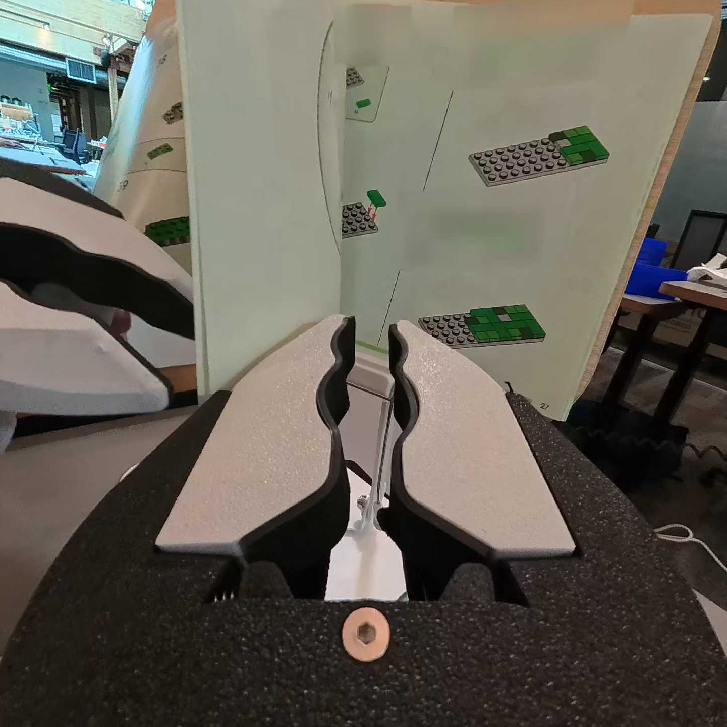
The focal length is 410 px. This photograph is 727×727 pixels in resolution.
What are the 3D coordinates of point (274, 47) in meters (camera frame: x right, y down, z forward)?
(-0.019, -0.069, 0.087)

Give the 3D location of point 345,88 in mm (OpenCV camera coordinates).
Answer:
(-9, -140, 204)

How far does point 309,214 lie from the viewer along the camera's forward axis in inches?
4.35

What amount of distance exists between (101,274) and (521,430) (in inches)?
4.61

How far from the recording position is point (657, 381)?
2.79 meters

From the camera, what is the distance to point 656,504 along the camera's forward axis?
1569 millimetres

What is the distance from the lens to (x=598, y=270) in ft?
0.60

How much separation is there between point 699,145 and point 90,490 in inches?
154.02

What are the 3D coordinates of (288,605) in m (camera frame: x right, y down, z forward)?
(-0.009, 0.031, 0.053)

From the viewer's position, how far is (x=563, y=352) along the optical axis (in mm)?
189

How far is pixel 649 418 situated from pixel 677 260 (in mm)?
905

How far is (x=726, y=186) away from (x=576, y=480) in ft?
12.43

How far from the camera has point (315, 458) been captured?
3.06 inches

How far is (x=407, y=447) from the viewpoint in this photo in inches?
3.15

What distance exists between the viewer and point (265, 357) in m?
0.11

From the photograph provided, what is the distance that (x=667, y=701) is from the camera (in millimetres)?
47
